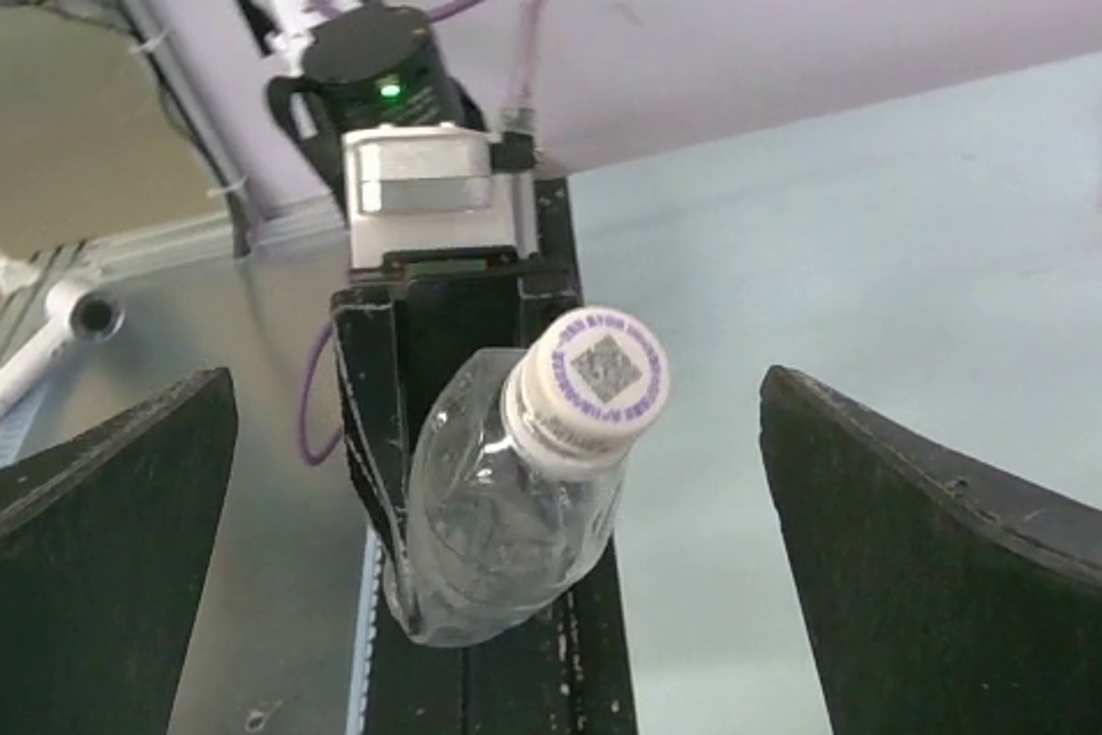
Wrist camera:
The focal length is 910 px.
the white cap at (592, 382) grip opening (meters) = 0.038
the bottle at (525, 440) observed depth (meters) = 0.198
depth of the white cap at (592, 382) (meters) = 0.187
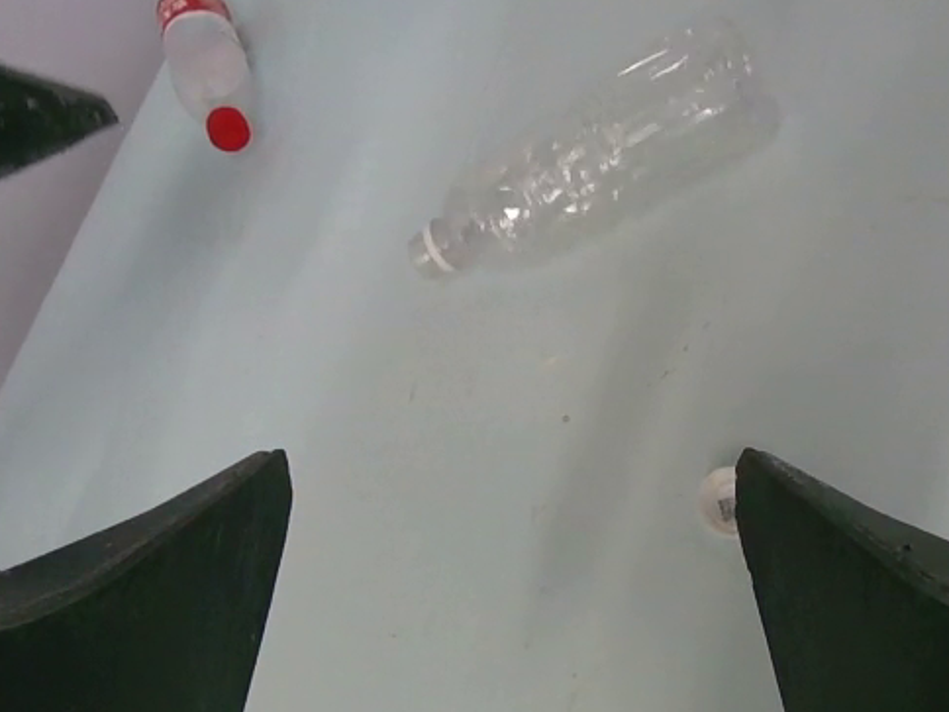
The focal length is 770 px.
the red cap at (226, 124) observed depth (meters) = 0.595
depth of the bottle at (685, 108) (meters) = 0.428
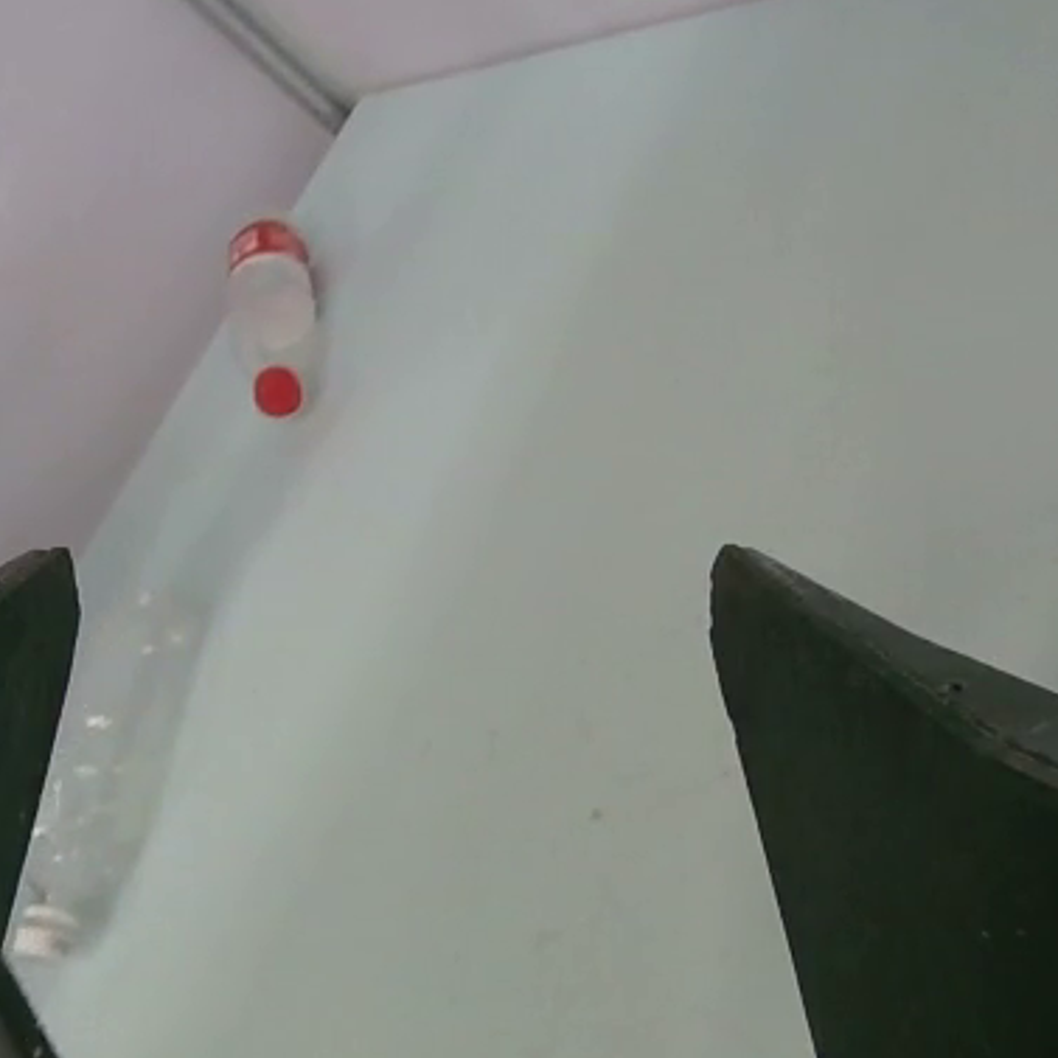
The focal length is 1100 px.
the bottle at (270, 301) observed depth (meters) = 0.807
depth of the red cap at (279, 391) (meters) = 0.730
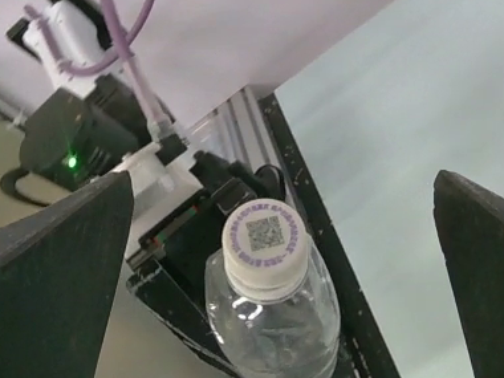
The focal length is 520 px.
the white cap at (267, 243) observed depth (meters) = 0.177
